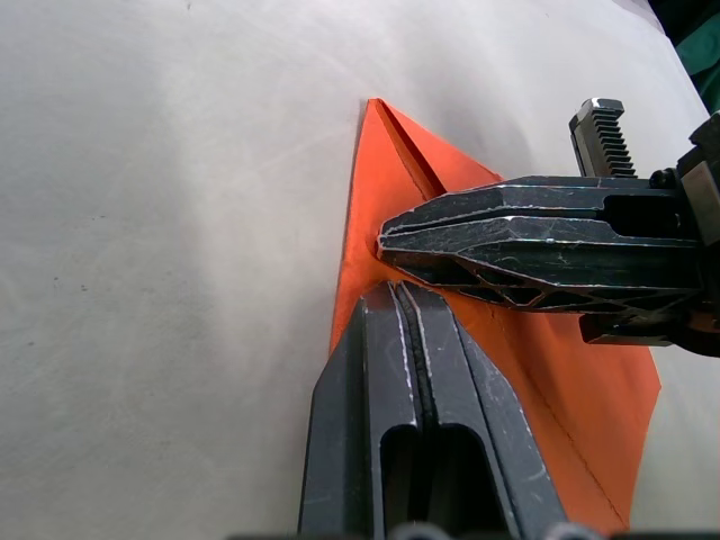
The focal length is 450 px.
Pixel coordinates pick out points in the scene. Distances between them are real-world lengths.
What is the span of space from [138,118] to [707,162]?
12.7 cm

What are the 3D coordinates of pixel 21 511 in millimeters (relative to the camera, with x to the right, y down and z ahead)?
(-46, 33, 59)

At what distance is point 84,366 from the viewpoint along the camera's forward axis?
7.0 centimetres

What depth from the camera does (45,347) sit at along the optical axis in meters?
0.067

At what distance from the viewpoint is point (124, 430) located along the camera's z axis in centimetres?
6.9

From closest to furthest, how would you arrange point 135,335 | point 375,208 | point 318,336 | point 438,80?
1. point 135,335
2. point 318,336
3. point 375,208
4. point 438,80

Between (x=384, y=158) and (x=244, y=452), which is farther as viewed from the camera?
(x=384, y=158)

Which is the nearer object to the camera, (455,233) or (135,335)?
(135,335)

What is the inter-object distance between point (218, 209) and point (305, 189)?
0.023 meters

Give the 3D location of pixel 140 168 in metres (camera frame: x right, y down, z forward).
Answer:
(-0.043, -0.020, 0.087)

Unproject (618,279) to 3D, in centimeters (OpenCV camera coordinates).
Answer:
(5.9, 0.2, 10.1)

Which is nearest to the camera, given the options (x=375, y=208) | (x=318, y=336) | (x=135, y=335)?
(x=135, y=335)

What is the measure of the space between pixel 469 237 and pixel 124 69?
3.26 inches

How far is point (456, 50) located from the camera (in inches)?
7.14

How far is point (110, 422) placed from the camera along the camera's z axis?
6.9 cm

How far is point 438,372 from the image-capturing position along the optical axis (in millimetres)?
65

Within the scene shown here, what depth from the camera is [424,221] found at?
0.110m

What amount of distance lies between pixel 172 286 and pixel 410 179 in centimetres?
7.6

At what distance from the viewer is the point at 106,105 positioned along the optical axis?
0.284ft

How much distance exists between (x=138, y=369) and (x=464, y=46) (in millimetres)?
179

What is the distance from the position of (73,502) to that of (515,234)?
93mm

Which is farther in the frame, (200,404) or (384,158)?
(384,158)

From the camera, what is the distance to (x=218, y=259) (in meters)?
0.089
